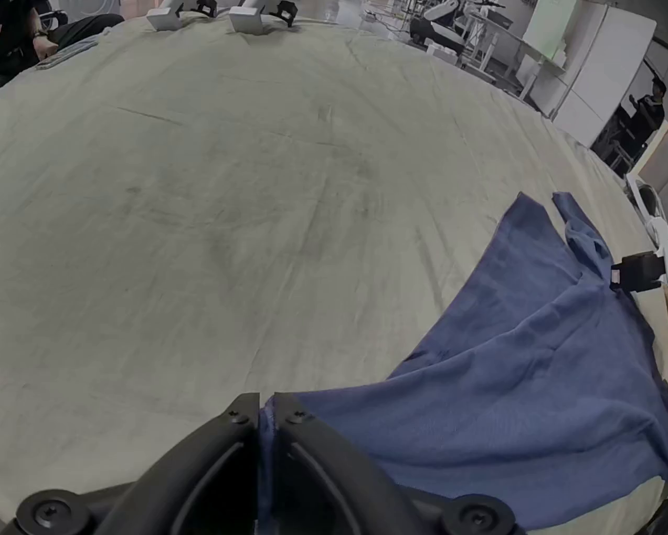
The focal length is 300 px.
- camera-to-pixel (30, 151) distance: 19 cm
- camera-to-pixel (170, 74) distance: 32 cm
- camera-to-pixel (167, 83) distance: 31 cm
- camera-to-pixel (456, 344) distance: 20 cm
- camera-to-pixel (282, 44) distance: 49 cm
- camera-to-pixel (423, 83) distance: 54 cm
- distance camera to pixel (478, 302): 23 cm
